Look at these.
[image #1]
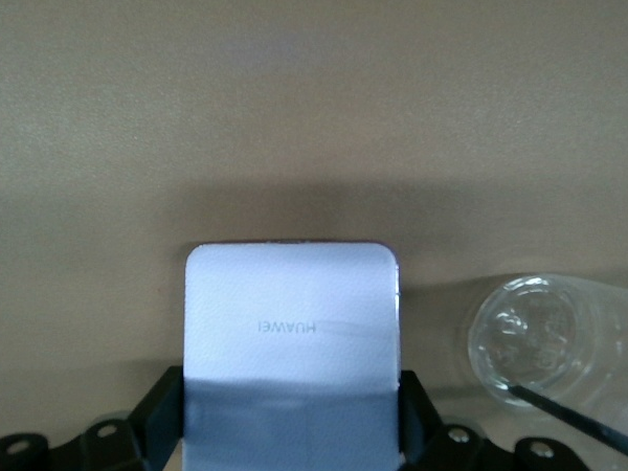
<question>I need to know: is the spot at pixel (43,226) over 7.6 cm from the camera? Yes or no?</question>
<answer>yes</answer>
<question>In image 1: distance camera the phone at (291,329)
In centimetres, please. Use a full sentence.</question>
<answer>Seen from the camera, the phone at (291,329) lies at a depth of 13.7 cm.</answer>
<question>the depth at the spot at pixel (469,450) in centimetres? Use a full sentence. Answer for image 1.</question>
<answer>The scene depth at the spot at pixel (469,450) is 10.0 cm.</answer>
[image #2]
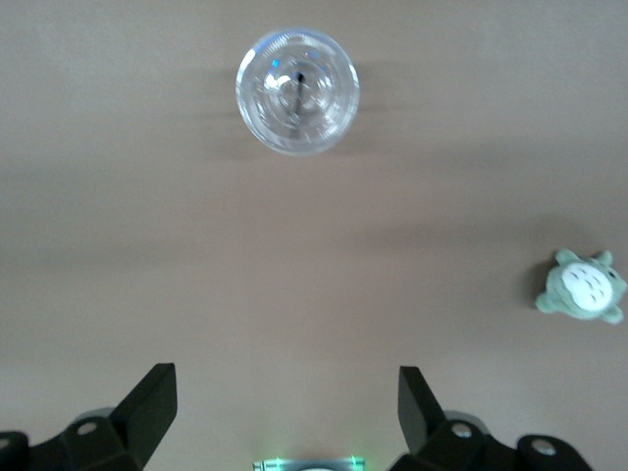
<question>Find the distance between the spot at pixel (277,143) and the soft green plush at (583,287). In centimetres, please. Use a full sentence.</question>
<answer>A straight line from the spot at pixel (277,143) to the soft green plush at (583,287) would be 42.3 cm long.</answer>
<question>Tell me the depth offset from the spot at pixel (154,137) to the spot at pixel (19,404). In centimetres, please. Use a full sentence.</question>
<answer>Depth-wise, the spot at pixel (19,404) exceeds the spot at pixel (154,137) by 14.2 cm.</answer>
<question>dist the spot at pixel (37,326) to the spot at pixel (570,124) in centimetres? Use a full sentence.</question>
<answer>The estimated distance from the spot at pixel (570,124) to the spot at pixel (37,326) is 77.0 cm.</answer>
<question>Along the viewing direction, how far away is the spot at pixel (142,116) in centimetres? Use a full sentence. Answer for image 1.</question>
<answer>The camera sees the spot at pixel (142,116) at a depth of 15.0 cm.</answer>
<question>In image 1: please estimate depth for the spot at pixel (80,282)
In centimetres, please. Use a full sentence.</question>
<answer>The distance from the camera to the spot at pixel (80,282) comes out to 15.5 cm.</answer>
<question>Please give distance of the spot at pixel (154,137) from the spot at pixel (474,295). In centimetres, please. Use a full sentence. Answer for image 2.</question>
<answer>As the crow flies, the spot at pixel (154,137) to the spot at pixel (474,295) is 47.8 cm.</answer>
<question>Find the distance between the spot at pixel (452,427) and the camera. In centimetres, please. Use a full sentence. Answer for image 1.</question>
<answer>In camera coordinates, the spot at pixel (452,427) has a depth of 10.8 cm.</answer>
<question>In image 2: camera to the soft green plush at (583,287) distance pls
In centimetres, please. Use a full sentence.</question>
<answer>The camera is separated from the soft green plush at (583,287) by 47.5 cm.</answer>
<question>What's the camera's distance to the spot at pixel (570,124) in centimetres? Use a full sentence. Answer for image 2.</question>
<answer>The depth of the spot at pixel (570,124) is 46.0 cm.</answer>
